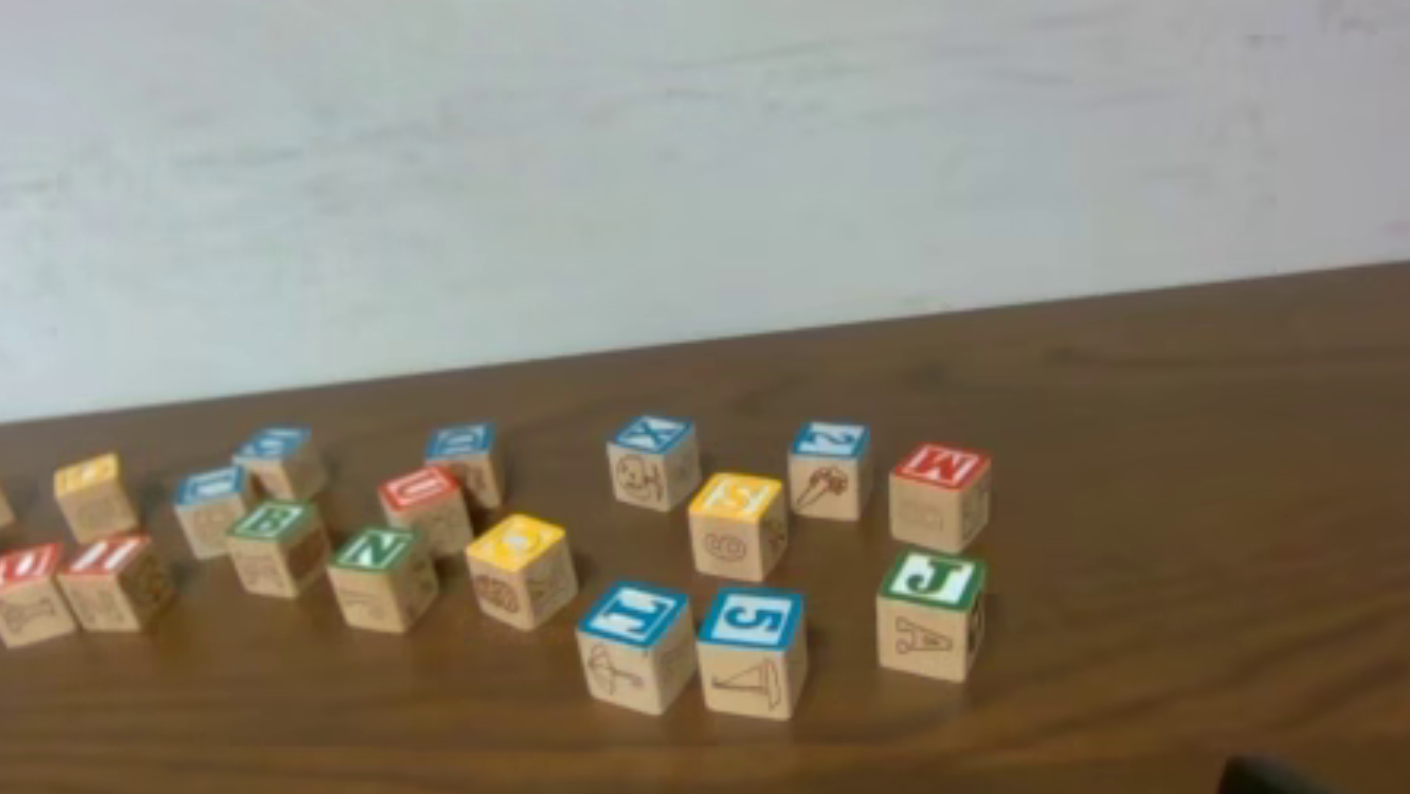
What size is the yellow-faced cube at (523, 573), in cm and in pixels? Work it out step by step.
Real span ~ 4.2 cm
Opposite edges: (505, 518), (539, 621)
Apparent span = sqrt((539 - 505)**2 + (621 - 518)**2) = 108 px
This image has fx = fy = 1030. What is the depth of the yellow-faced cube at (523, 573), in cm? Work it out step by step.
Depth = focal length * real span / apparent span = 1030 * 4.2 / 108 = 40.1 cm
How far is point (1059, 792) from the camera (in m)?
0.298
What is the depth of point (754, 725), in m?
0.338
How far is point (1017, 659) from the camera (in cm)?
34.7
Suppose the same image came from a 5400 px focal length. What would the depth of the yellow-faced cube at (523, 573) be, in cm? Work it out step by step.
Depth = focal length * real span / apparent span = 5400 * 4.2 / 108 = 210.0 cm
